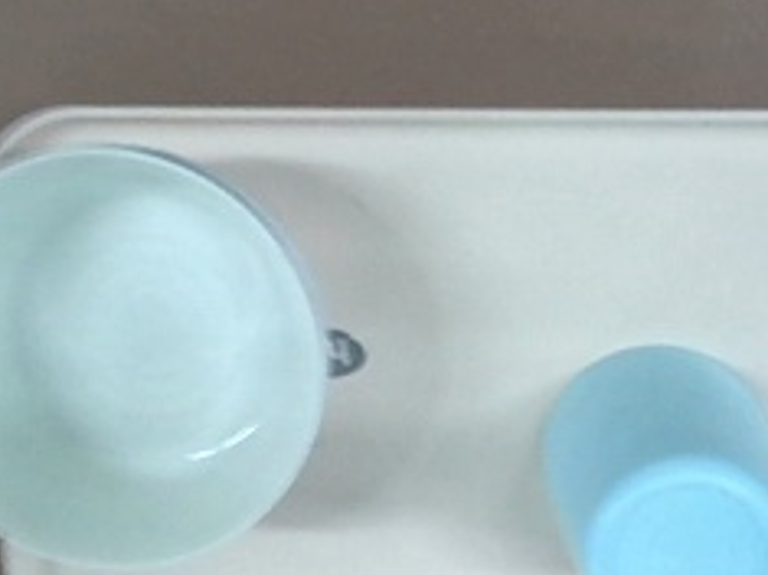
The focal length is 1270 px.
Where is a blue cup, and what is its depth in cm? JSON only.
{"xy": [661, 472], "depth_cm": 33.4}
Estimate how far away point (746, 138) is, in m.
0.39
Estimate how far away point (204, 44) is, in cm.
38.4
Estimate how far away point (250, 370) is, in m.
0.38
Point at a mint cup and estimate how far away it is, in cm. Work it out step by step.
Location: (102, 334)
Edge pixels: (104, 148), (104, 563)
Span in the image = 563 - 148 = 415 px
Real span ~ 11.9 cm
Distance = focal length * real span / span in the image = 1270 * 11.9 / 415 = 36.4 cm
